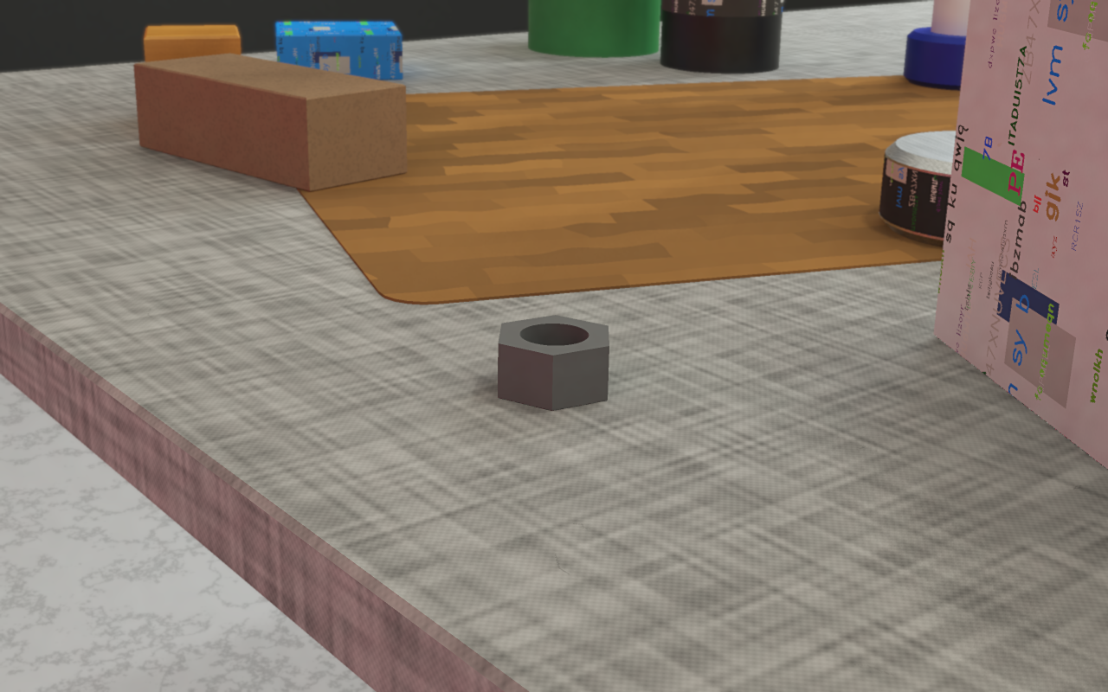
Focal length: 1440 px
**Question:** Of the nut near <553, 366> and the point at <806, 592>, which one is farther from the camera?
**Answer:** the nut near <553, 366>

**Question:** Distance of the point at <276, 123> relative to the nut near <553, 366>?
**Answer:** roughly 12.0in

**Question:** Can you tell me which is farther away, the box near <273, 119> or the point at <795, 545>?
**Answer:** the box near <273, 119>

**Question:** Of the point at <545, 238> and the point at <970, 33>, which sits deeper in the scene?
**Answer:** the point at <545, 238>

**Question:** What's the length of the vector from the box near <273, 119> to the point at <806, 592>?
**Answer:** roughly 16.7in

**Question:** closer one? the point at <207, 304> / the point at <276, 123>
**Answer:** the point at <207, 304>

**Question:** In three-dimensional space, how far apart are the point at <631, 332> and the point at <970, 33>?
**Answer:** roughly 5.6in

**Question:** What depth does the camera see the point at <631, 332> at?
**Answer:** roughly 18.9in

